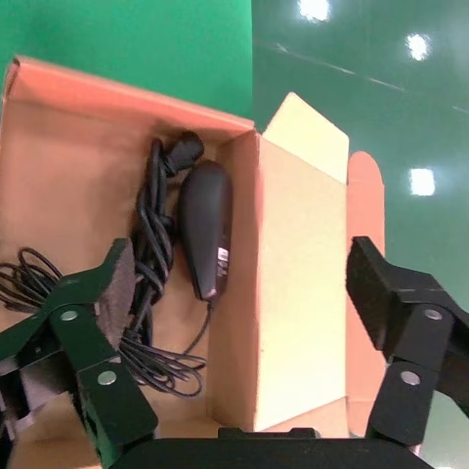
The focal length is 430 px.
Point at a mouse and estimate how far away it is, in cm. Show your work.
Location: (206, 230)
Endpoints: (200, 299), (207, 161)
Span in pixels = sqrt((207 - 200)**2 + (299 - 161)**2) = 138 px
Physical span ~ 10.3 cm
Distance = focal length * physical span / span in pixels = 430 * 10.3 / 138 = 32.1 cm
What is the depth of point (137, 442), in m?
0.074
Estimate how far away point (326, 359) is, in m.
0.409
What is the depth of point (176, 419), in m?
0.317
